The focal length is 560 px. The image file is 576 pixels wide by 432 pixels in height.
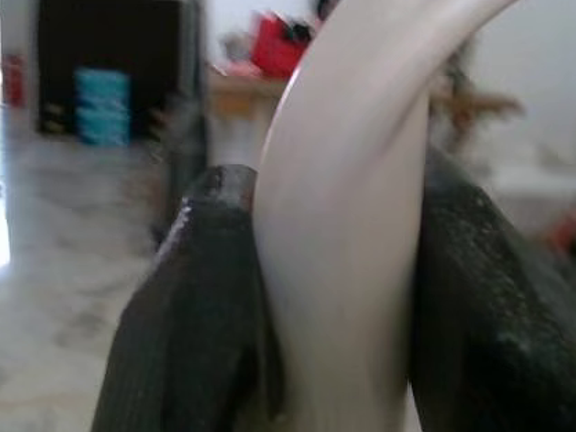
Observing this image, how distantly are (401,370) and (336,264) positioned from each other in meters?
0.022

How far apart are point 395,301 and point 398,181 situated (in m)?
0.017

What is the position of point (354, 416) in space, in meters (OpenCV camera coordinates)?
(0.009, 0.027, 0.077)

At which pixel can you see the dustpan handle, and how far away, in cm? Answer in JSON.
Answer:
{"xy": [358, 187], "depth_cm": 6.1}

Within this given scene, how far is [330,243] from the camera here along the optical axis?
0.063 m

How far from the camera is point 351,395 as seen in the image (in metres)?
0.075

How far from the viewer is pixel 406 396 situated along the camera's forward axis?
81mm

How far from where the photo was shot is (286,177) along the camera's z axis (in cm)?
6.4

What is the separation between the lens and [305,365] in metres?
0.073

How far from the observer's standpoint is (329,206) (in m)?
0.062

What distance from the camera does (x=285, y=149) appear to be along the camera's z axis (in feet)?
0.211

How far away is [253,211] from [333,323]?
1.7cm

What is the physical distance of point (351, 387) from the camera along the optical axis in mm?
75

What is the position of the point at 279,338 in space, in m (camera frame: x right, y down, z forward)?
(-0.001, 0.015, 0.071)
